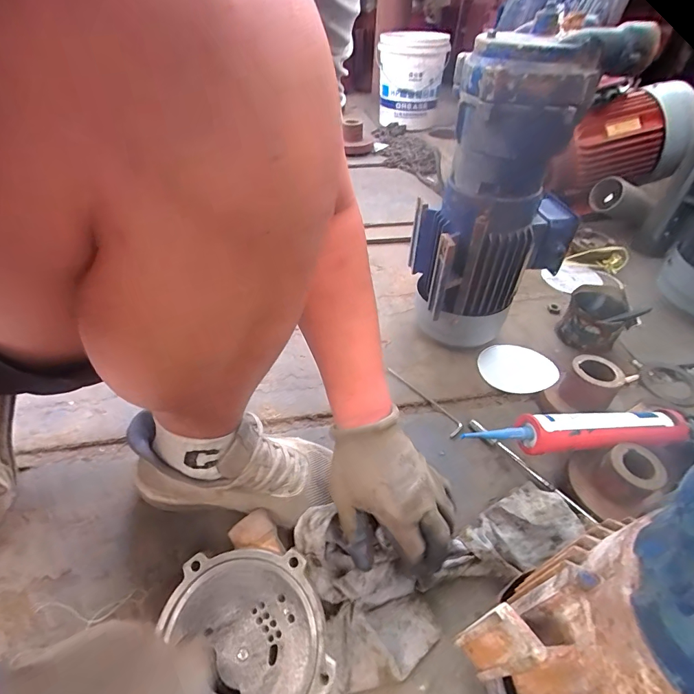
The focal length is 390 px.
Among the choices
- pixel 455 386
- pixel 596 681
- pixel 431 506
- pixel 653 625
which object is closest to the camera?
pixel 653 625

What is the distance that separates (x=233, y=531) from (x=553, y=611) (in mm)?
319

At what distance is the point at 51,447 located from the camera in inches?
23.12

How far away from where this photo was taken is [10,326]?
243mm

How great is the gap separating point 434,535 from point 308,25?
41.2 centimetres

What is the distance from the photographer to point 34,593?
0.454m

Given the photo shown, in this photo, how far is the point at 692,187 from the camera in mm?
839

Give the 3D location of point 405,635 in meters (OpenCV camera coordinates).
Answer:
(0.065, 0.318, 0.434)

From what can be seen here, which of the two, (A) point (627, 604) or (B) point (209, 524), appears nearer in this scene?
(A) point (627, 604)

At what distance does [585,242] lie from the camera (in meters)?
0.921

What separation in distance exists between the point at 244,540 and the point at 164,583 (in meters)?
0.123

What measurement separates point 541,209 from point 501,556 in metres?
0.505

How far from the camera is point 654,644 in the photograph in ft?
0.662

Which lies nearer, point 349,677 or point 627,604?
point 627,604

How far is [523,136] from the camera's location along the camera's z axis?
19.45 inches

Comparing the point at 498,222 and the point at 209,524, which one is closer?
the point at 209,524

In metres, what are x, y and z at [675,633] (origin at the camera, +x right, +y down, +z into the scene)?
(0.158, 0.138, 0.189)

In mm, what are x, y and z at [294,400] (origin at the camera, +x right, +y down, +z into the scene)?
(-87, 88, 651)

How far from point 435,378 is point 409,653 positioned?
1.322 feet

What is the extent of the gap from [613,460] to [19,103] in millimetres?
625

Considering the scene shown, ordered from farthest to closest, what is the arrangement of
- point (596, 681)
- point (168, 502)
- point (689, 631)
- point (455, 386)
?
point (455, 386) > point (168, 502) > point (596, 681) > point (689, 631)

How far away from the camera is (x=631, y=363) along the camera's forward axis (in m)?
0.699

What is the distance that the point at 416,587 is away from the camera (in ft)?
1.520
